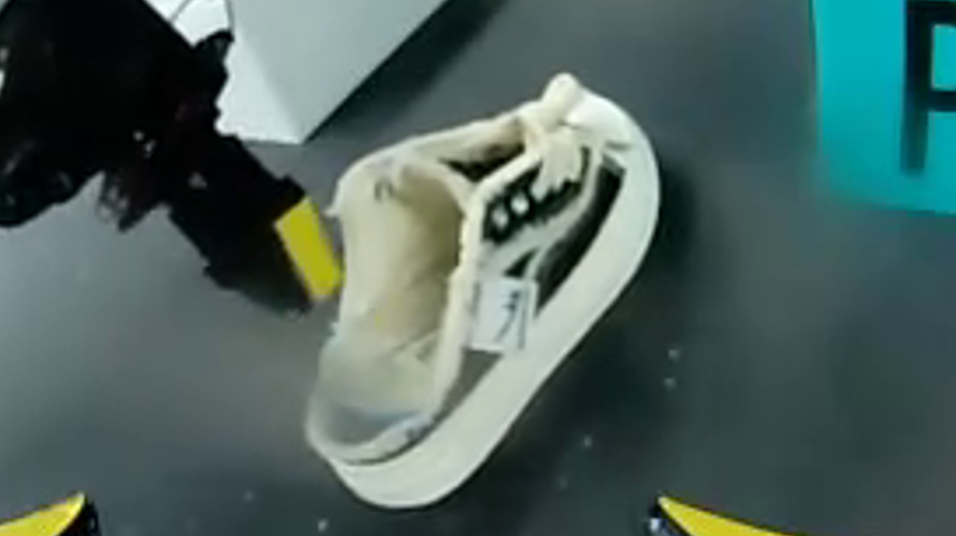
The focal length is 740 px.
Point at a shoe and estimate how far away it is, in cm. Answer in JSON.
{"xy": [463, 338], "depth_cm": 31.3}
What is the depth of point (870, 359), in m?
0.28
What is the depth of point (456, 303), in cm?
31.0
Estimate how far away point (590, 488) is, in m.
0.30
